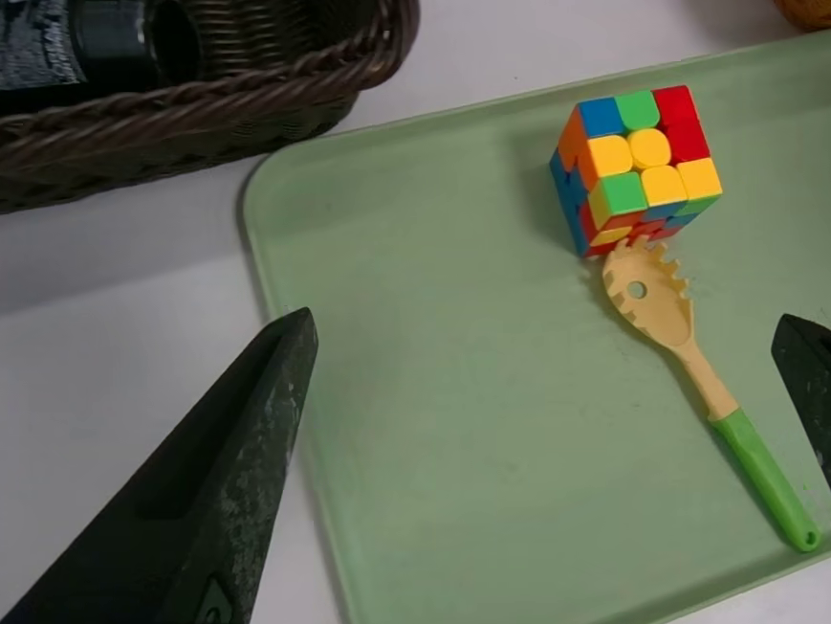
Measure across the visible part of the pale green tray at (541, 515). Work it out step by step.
Actual size ~ 27.4 cm
Edges: (583, 83), (728, 596)
Size in the image = sqrt((728 - 583)**2 + (596 - 83)**2) = 533 px
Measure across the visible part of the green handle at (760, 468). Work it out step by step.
Actual size ~ 7.7 cm
Edges: (727, 417), (813, 549)
Size in the image = sqrt((813 - 727)**2 + (549 - 417)**2) = 158 px
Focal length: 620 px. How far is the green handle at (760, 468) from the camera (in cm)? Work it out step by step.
Depth = focal length * actual size / size in the image = 620 * 7.7 / 158 = 30.2 cm
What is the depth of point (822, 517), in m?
0.306
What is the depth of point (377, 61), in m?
0.222
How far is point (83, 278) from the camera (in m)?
0.288
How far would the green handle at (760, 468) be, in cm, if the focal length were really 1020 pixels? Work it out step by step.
Depth = focal length * actual size / size in the image = 1020 * 7.7 / 158 = 49.7 cm
